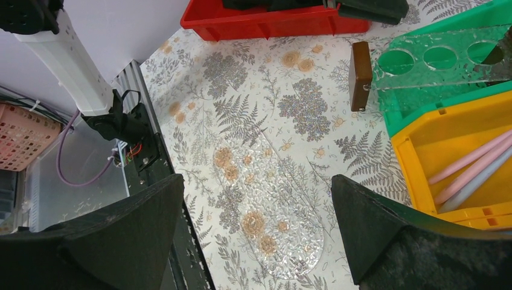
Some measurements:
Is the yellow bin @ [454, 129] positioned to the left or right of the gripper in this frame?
right
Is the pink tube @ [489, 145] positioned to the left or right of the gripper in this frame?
right
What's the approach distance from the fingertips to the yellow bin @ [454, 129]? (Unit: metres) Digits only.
0.143
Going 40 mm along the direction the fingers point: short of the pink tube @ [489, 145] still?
yes
